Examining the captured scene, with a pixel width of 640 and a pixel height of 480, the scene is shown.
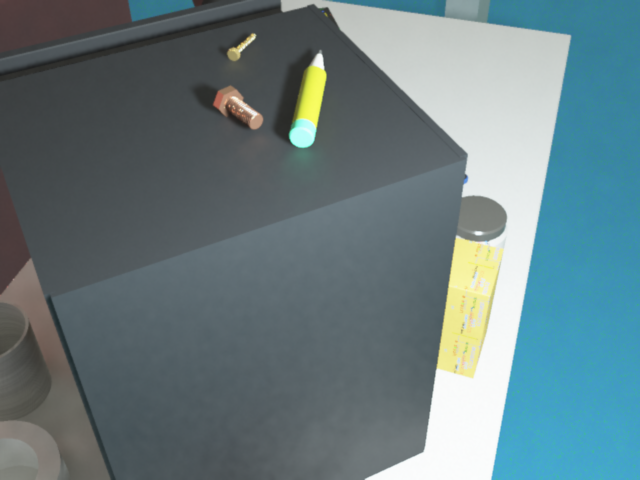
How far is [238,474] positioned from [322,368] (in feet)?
0.41

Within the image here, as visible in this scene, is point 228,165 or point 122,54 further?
point 122,54

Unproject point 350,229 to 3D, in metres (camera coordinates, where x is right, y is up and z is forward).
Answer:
(0.020, 0.007, 0.537)

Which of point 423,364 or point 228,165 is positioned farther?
point 423,364

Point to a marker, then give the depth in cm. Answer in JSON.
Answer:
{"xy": [308, 103], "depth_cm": 56.5}

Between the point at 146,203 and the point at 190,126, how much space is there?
85 millimetres

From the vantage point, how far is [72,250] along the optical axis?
486 millimetres

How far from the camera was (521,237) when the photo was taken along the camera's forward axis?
101.7 cm

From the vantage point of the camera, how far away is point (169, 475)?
62.3 cm

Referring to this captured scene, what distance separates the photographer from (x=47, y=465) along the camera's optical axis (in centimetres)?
73.7

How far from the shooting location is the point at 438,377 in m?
0.86

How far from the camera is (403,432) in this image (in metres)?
0.75

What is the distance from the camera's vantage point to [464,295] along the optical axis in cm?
78.1

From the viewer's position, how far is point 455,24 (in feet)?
4.61

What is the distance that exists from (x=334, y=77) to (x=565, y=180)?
5.894 ft

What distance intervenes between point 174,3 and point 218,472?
8.793 ft

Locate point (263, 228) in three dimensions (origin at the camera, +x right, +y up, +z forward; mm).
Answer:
(-35, 7, 500)

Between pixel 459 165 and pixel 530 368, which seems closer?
pixel 459 165
